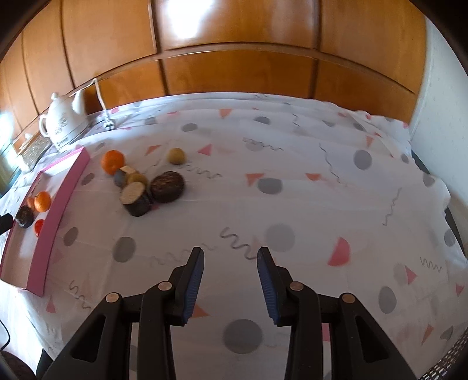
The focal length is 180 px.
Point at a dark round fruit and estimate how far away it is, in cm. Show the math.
Pixel: (166, 188)
Edges: (151, 195), (183, 179)
Span in the image = sqrt((183 - 151)**2 + (195 - 179)**2) = 36 px
Physical span ~ 4.2 cm
Distance from the camera = focal length * physical span / span in the image = 180 * 4.2 / 36 = 21.0 cm
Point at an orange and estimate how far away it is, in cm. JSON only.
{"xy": [113, 160], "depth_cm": 22.8}
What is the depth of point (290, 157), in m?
0.26
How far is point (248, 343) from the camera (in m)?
0.11
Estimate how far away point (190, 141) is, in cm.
29.1
